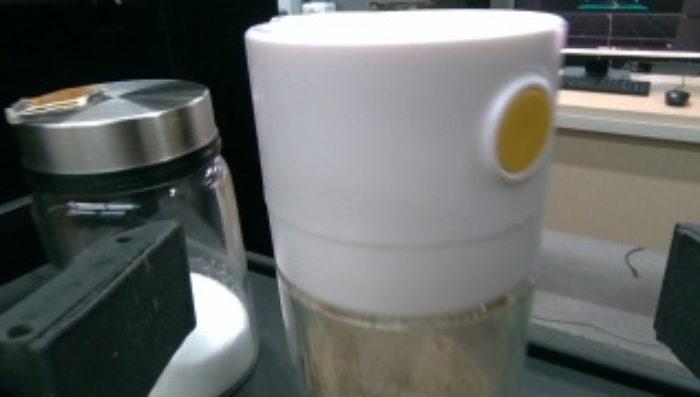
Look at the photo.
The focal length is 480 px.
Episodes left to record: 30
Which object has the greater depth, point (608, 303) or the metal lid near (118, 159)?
Point (608, 303).

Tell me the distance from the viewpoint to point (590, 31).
7.0 feet.

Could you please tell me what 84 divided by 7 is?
84 divided by 7 is 12.

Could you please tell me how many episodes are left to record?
There are 30 episodes left to record.

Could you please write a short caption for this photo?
Two clear containers with lids, one white and one silver, stand near a robot gripper.

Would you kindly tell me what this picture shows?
It shows a close view of a clear container with a white top and a yellow button-like spot, beside a glass jar of white contents with a silver lid, with dark gripper fingers at the edges and a desk with a keyboard and mouse behind.

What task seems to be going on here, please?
Possibly reaching for a lidded container

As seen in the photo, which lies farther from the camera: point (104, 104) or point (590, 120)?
Point (590, 120).

